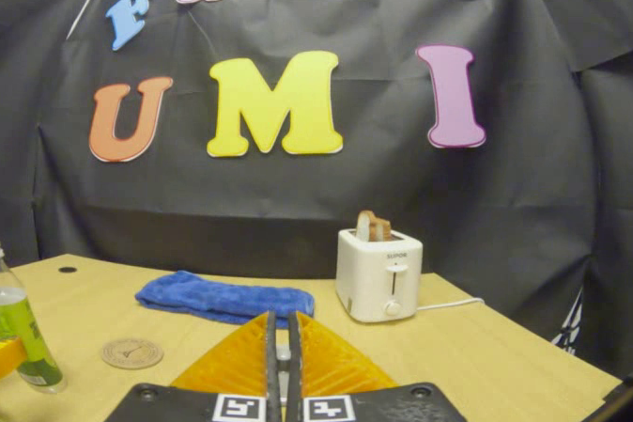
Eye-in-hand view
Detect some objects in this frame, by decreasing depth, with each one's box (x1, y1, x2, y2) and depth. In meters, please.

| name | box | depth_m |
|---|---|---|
| orange letter | [89, 77, 173, 162] | 0.849 |
| yellow letter | [207, 51, 343, 157] | 0.747 |
| purple letter | [416, 44, 486, 148] | 0.630 |
| blue towel | [135, 271, 315, 327] | 0.550 |
| white toaster | [335, 229, 423, 322] | 0.461 |
| round wooden coaster | [100, 338, 163, 369] | 0.321 |

